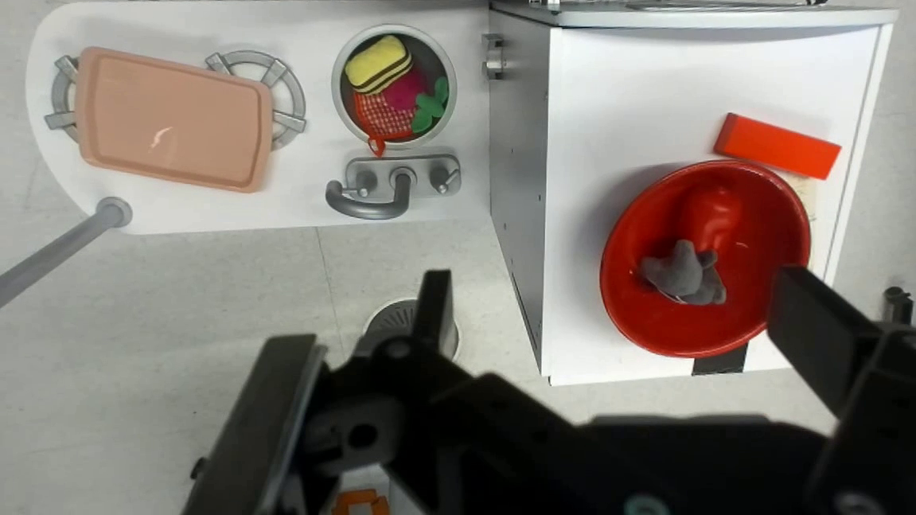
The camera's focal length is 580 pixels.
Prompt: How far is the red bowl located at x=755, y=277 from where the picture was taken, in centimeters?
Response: That's 46.9 cm.

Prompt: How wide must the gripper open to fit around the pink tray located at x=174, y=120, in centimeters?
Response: I'd put it at 15.3 cm.

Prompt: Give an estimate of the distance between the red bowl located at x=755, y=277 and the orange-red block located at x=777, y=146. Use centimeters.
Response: approx 10.5 cm

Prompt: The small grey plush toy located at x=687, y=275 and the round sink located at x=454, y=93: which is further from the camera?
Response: The round sink, I'd say.

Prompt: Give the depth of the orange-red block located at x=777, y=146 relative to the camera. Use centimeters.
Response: It's roughly 44.7 cm from the lens.

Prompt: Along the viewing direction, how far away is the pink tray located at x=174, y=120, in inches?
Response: I'd estimate 29.1 in.

